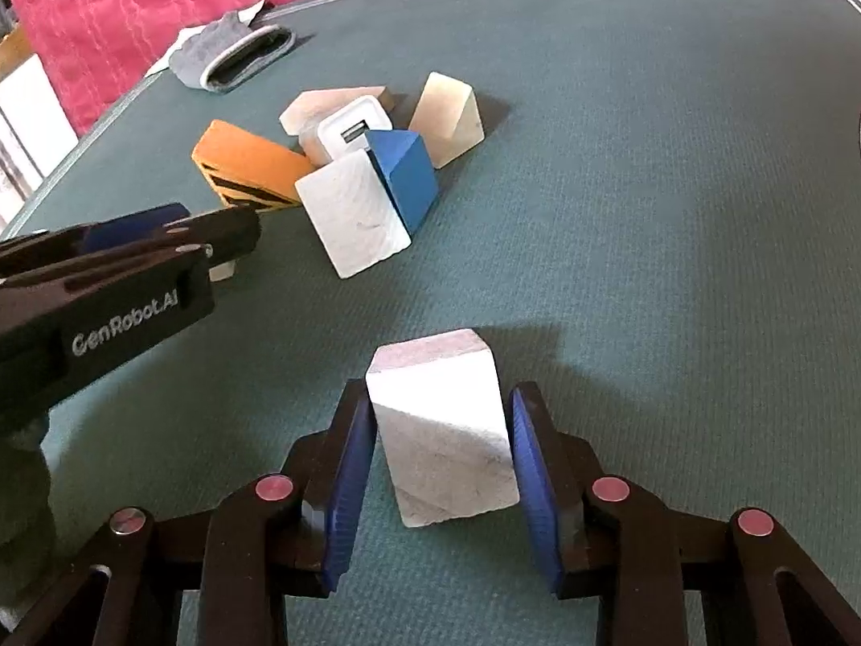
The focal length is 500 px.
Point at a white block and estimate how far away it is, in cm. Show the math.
Pixel: (435, 389)
Edge pixels: (381, 440), (503, 414)
Size in the image = √((503 − 381)² + (440 − 414)²) = 125 px
True size ≈ 2.9 cm
Depth = focal length × true size / size in the image = 500 × 2.9 / 125 = 11.6 cm
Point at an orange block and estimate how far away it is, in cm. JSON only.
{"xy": [247, 168], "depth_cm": 21.2}
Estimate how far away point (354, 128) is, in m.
0.198
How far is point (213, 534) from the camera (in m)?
0.063
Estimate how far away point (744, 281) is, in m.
0.137
